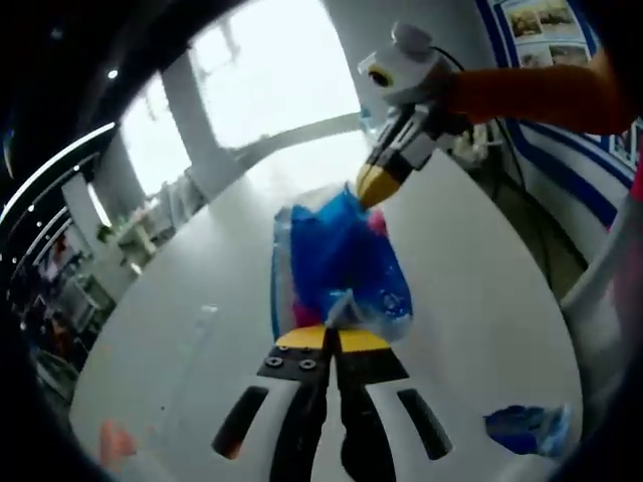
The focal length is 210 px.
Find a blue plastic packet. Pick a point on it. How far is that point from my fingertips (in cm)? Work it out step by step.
Where the fingertips would meet: at (326, 318), depth ≈ 12.4 cm
Blue plastic packet: at (338, 276), depth ≈ 14.1 cm
Forward = object depth - fingertip depth = 14.1 - 12.4 = 1.7 cm
Right of the fingertips ≈ 0.8 cm
Down from the fingertips ≈ -2.4 cm
Distance = sqrt(forward^2 + right^2 + down^2) = sqrt(1.7^2 + 0.8^2 + (-2.4)^2) = 3.0 cm
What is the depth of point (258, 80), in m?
1.77
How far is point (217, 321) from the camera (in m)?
0.33
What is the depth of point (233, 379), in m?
0.23
